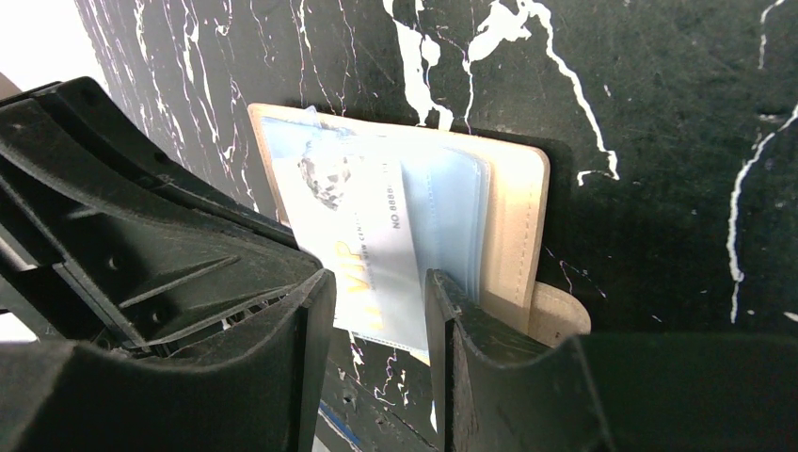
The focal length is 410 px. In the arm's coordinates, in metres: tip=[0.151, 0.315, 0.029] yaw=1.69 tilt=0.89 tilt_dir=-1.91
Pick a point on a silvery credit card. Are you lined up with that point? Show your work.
Silvery credit card: at (342, 190)
Going straight down, the gripper lands at: (400, 266)
Error right in the image ≈ -0.032 m
Error up in the image ≈ 0.022 m
Image right, in the arm's axes = (cos(yaw), sin(yaw)) = (cos(1.69), sin(1.69)) = (-0.119, 0.993)
Image up, in the arm's axes = (-sin(yaw), cos(yaw)) = (-0.993, -0.119)
Move = error right × image right + error up × image up = -0.032 × (-0.119, 0.993) + 0.022 × (-0.993, -0.119) = (-0.018, -0.034) m
Target = tip + move = (0.151, 0.315) + (-0.018, -0.034) = (0.133, 0.281) m
Length of the move = √((-0.018)² + (-0.034)²) = 0.038 m
Lined up (within 0.02 m)? 0.038 ≥ 0.02, so no
